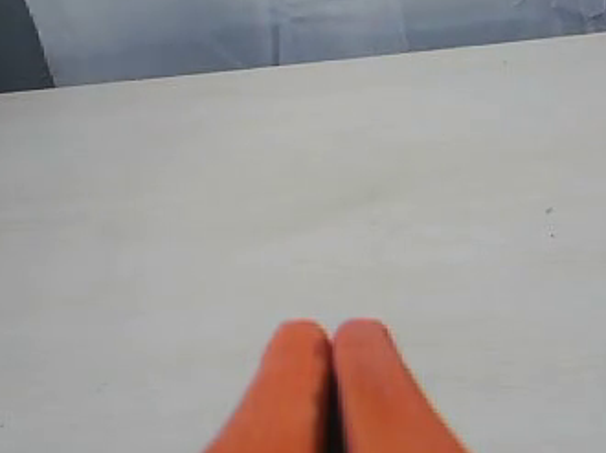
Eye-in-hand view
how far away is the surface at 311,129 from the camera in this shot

About 609mm.

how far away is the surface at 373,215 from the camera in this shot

About 509mm.

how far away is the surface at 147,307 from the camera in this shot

About 470mm.

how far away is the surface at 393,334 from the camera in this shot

About 423mm.

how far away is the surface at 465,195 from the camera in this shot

About 513mm.

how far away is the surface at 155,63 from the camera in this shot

About 755mm.

